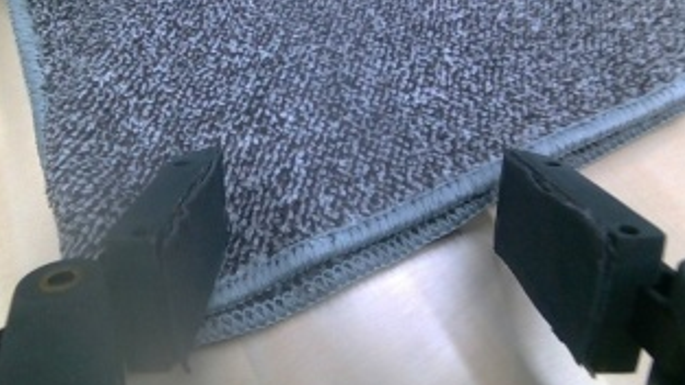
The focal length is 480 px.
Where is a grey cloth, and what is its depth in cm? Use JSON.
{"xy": [362, 38], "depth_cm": 12.5}
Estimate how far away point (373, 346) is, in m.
0.10
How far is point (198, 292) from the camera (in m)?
0.07
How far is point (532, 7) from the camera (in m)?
0.13
